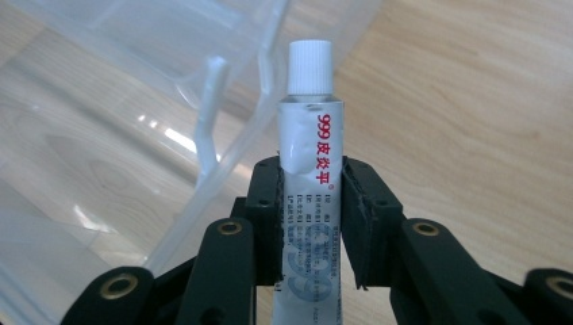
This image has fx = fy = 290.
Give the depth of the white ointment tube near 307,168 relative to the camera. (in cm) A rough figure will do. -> 9 centimetres
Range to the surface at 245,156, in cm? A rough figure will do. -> 26 centimetres
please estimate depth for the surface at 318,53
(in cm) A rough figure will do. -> 9 centimetres
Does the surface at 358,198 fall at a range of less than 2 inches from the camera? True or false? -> False
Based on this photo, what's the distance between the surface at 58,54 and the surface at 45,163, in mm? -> 126 millimetres
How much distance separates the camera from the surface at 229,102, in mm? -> 282 millimetres
